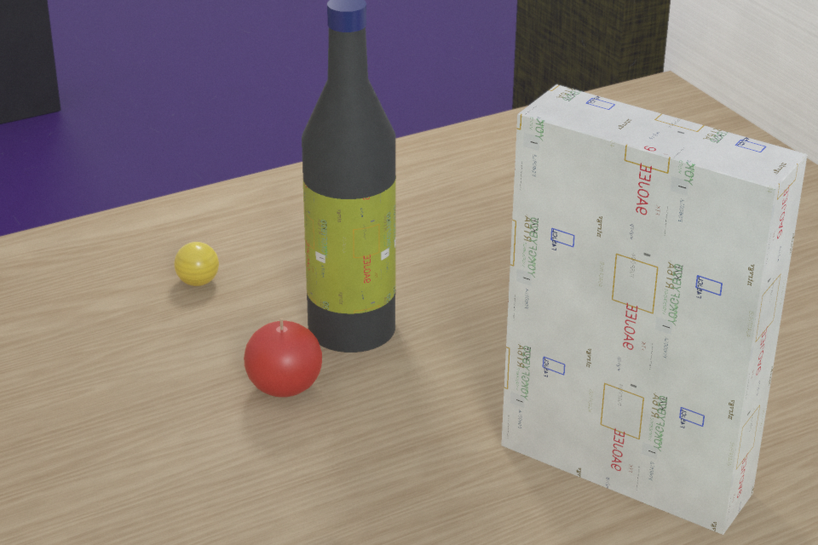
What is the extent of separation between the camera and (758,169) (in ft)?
3.358

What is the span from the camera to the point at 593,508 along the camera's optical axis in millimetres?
1184

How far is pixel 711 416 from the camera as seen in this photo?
1116mm

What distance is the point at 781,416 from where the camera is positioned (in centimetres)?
128.0

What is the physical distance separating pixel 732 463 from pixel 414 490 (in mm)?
238

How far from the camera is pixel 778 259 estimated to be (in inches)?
41.74

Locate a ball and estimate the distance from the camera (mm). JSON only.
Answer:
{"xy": [196, 264], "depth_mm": 1410}

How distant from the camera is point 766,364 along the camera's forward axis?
111.7 cm

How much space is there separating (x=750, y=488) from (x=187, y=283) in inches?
21.05

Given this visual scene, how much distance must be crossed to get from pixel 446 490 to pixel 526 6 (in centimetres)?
181.0

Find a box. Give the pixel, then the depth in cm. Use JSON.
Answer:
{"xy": [646, 300], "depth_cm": 110.1}

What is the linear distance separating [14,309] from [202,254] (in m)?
0.172

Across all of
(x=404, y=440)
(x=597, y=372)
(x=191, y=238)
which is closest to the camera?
(x=597, y=372)

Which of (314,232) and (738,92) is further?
(738,92)

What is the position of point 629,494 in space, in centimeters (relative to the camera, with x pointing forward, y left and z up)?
(119.3, -16.5, -16.6)

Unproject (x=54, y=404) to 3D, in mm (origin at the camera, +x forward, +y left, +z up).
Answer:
(1287, 287, -106)

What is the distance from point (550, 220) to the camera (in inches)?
43.93

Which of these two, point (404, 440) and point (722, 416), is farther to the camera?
point (404, 440)

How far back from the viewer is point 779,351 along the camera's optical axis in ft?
4.449
